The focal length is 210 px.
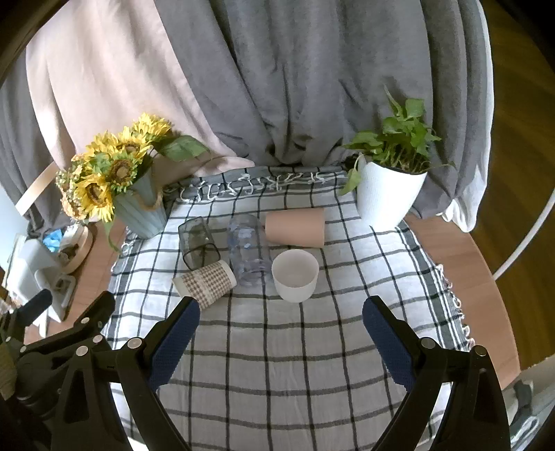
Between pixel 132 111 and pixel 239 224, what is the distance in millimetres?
400

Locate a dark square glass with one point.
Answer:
[198,243]

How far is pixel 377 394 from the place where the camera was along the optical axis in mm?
211

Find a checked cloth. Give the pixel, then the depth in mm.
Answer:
[278, 347], 281 mm

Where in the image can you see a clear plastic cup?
(248, 250)

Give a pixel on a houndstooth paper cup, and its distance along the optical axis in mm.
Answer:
[205, 282], 312 mm

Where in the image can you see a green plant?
(404, 136)

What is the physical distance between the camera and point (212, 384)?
251mm

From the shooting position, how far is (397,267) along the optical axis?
0.332m

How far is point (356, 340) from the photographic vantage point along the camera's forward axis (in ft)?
0.887

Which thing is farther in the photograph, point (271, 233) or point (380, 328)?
point (271, 233)

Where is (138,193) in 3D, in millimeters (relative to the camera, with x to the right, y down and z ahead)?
(-293, -93, 365)

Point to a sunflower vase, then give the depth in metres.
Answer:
(141, 208), 0.390 metres

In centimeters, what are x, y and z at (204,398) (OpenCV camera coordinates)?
(-11.2, 23.7, 23.5)

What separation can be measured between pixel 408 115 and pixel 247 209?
0.385m

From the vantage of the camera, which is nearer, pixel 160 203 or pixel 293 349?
pixel 293 349

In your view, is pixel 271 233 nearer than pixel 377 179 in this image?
No

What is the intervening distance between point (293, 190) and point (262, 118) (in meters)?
0.185

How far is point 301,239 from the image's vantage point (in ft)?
1.215

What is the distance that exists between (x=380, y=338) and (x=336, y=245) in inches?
12.10

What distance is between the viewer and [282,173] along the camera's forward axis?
504 millimetres

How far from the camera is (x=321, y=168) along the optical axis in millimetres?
495

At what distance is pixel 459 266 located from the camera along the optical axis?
0.312 m
